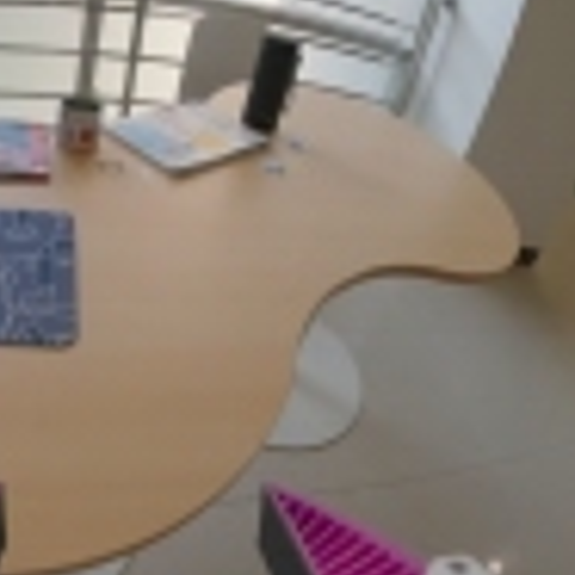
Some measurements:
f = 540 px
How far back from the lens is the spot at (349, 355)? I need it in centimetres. Around 182.4 cm.
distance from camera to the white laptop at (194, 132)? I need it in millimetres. About 1007 mm.
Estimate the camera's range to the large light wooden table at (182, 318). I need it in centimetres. About 63.8 cm from the camera.
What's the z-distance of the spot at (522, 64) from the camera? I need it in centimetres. Estimated at 206.0 cm.
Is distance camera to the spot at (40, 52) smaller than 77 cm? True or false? false
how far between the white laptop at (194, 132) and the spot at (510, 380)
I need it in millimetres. About 1648 mm.
